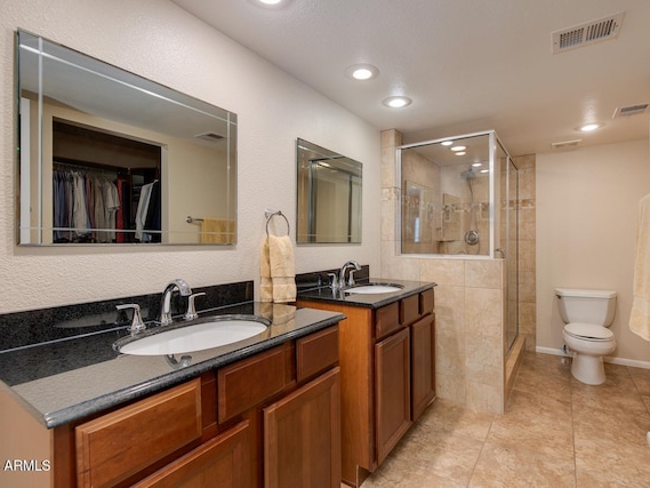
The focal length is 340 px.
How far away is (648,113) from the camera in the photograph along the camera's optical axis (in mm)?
2507

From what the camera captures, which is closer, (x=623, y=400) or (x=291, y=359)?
(x=291, y=359)

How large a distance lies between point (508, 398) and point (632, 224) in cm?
212

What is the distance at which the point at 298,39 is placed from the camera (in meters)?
1.67

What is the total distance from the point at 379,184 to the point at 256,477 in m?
2.32

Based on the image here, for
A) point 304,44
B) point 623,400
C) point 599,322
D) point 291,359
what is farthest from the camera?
point 599,322

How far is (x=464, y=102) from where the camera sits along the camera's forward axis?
93.8 inches

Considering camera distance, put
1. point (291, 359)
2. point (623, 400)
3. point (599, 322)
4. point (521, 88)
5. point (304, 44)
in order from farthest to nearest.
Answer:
1. point (599, 322)
2. point (623, 400)
3. point (521, 88)
4. point (304, 44)
5. point (291, 359)

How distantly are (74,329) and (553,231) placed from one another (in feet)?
13.3

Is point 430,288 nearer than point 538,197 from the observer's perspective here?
Yes

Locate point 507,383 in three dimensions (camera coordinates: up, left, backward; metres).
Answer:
(-1.07, -1.41, -2.61)

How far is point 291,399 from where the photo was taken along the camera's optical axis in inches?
47.8

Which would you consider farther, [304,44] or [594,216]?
[594,216]

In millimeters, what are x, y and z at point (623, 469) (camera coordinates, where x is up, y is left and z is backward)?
(-1217, -1613, -1821)

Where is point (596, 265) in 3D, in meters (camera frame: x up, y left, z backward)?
(-0.22, -2.71, -3.37)

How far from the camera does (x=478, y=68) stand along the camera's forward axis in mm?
1917

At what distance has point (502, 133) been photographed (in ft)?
9.85

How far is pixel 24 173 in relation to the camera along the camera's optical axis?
1051mm

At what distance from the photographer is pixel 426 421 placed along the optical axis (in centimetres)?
235

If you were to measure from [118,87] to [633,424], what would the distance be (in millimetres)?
3467

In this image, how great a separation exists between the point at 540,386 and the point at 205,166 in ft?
10.2

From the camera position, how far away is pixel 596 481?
1.73 m

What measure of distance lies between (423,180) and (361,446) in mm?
2180
